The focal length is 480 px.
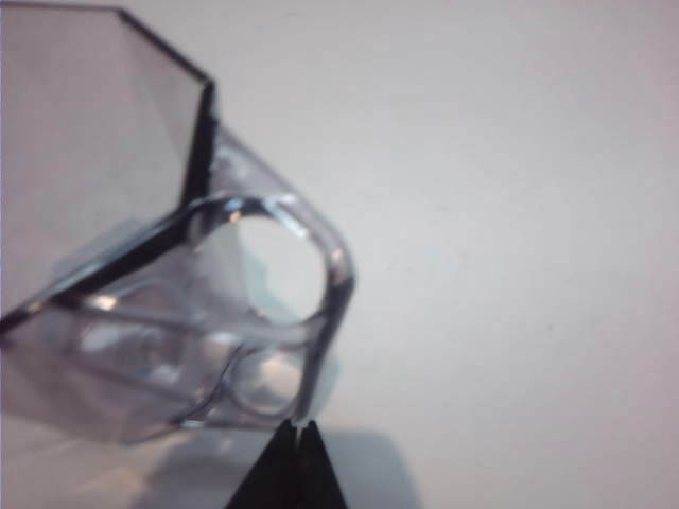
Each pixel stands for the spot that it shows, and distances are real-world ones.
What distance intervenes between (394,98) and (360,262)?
9.9 cm

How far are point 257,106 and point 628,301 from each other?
185 mm

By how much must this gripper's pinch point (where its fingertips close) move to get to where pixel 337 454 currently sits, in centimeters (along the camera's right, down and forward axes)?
(0.6, 2.8, 6.0)

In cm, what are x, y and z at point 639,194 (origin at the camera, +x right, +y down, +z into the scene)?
(13.5, -2.7, 22.3)

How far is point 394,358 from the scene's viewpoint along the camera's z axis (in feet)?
0.570

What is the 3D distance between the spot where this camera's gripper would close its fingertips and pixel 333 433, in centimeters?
6.7

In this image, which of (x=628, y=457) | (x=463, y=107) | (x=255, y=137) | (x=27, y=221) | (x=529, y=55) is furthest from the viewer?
(x=529, y=55)

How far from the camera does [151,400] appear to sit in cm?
16.0

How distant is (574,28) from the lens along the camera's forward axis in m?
0.289

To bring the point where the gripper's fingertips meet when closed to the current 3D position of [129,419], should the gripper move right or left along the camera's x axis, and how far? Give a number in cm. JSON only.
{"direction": "left", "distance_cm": 6.1}

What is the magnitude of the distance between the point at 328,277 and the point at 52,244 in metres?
0.108

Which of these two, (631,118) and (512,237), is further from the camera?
(631,118)

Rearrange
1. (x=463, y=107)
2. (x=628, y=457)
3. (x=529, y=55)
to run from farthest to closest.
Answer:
(x=529, y=55)
(x=463, y=107)
(x=628, y=457)

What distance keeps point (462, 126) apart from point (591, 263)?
0.088m

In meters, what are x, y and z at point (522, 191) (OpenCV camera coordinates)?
(0.080, -0.028, 0.219)

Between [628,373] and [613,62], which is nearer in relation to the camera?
[628,373]

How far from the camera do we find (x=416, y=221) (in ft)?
0.677

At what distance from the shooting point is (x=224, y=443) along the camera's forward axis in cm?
15.5

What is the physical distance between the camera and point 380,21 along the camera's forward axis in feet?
0.915

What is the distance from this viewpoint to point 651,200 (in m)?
0.222

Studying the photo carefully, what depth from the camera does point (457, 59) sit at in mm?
265

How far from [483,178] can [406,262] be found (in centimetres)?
6.0

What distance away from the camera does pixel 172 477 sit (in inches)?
5.87

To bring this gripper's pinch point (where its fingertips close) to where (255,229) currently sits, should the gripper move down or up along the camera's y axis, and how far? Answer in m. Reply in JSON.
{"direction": "up", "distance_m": 0.047}

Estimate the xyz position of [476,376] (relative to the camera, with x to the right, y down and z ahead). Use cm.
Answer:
(4.7, 4.4, 17.2)

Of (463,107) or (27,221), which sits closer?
(27,221)
